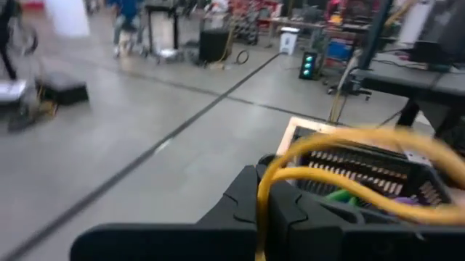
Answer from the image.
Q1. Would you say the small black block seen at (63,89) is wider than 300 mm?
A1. yep

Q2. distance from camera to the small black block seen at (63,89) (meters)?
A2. 2.384 m

